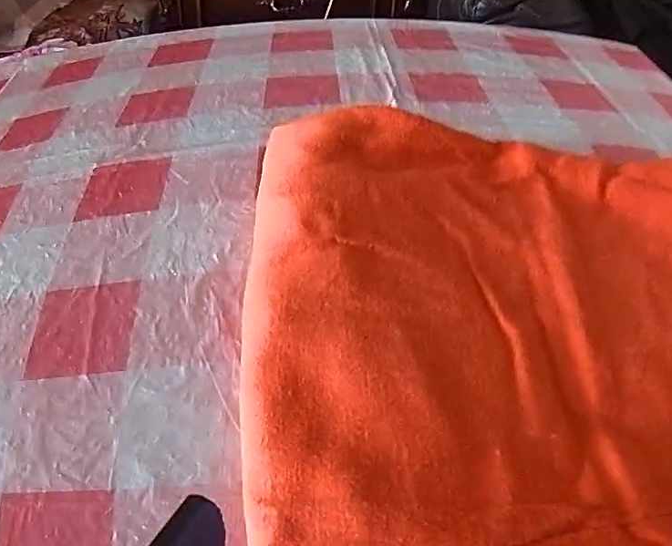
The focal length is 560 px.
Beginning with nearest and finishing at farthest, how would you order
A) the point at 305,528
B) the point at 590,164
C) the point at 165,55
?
the point at 305,528 → the point at 590,164 → the point at 165,55

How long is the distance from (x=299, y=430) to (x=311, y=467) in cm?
1.6

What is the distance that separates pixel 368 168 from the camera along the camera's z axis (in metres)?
0.275

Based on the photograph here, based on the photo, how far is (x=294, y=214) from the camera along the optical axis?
25.7 centimetres

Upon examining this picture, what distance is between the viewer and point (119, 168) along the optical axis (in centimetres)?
35.9

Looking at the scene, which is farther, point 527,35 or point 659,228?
point 527,35

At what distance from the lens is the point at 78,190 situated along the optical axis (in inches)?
13.60

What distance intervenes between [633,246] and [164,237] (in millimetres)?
250

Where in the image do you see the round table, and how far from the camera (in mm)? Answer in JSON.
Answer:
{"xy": [3, 328], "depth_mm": 262}

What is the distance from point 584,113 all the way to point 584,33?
1.347 ft

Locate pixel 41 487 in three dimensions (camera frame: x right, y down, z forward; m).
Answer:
(-0.129, 0.083, 0.200)

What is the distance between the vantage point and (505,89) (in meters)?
0.436

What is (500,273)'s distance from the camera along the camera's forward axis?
0.241 meters

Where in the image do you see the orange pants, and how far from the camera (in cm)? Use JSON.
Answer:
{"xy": [513, 365], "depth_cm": 20.9}

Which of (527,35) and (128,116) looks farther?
(527,35)

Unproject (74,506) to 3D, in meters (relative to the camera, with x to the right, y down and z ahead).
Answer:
(-0.110, 0.088, 0.195)

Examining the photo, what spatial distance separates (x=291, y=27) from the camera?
54.3 centimetres

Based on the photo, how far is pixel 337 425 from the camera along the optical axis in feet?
0.637

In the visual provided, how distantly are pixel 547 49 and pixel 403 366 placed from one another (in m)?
0.451
